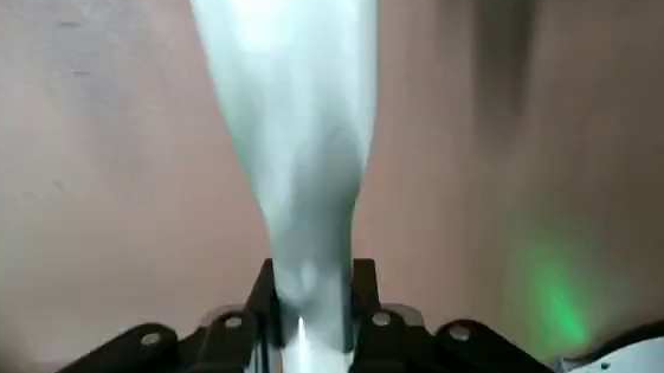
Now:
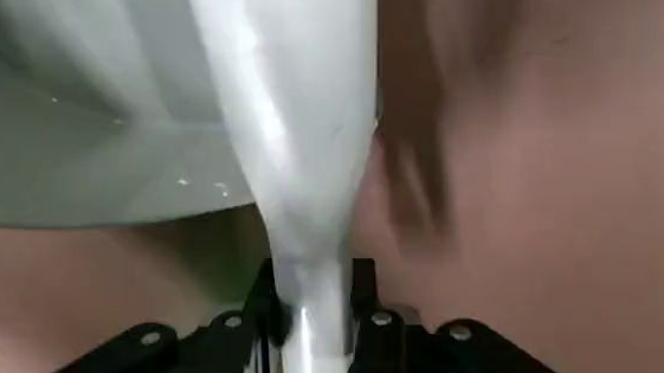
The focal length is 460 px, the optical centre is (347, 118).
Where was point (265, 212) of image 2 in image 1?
moved
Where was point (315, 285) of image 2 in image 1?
moved
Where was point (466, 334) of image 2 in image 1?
on the gripper
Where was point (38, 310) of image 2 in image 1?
out of view
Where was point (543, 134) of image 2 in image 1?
out of view
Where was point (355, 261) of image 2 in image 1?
on the gripper
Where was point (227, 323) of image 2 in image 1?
on the gripper
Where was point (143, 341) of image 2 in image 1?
on the gripper
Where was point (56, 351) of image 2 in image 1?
out of view
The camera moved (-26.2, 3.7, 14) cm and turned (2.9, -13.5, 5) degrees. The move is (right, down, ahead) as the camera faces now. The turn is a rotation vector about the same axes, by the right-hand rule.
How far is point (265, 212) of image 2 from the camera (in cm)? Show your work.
Match in image 1: it moved, so can't triangulate
Estimated depth ~ 12.3 cm
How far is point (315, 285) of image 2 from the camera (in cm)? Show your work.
Match in image 1: it moved, so can't triangulate
Estimated depth ~ 12.6 cm
